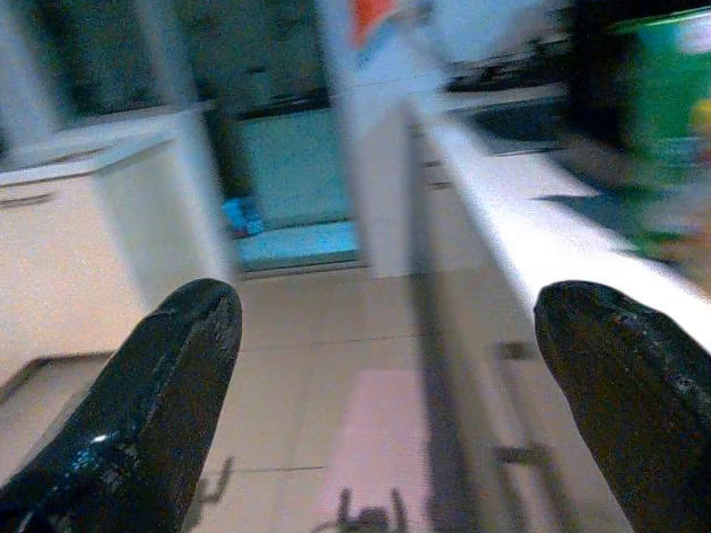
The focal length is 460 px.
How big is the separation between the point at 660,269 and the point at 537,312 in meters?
0.273

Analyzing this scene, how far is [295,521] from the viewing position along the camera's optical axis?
972 mm

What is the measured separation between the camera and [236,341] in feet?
0.322

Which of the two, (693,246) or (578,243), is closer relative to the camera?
(693,246)

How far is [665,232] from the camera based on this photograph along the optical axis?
0.969 feet

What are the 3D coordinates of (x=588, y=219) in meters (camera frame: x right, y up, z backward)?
(0.214, 0.043, -0.423)

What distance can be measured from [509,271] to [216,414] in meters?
0.310

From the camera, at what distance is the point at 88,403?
6.1 centimetres

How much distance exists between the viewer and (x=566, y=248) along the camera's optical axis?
0.377 metres

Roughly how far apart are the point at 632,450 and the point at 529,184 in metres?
0.511

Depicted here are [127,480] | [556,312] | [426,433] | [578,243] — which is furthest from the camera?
[426,433]

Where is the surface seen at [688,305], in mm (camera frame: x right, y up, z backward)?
(205, -24, -283)

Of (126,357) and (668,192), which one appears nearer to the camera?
(126,357)

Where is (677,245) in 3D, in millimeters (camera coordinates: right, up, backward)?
(200, 13, -285)

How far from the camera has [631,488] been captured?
73mm

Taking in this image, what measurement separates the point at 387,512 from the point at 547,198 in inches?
30.18

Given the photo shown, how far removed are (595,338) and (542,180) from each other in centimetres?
51.3

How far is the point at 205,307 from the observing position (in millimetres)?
83

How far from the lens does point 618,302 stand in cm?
8.0

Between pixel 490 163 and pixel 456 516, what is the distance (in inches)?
28.12

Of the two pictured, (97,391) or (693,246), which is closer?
(97,391)

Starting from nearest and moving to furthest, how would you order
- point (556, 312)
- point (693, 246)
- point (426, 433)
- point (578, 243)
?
point (556, 312), point (693, 246), point (578, 243), point (426, 433)

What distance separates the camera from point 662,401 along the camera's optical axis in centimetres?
6.4
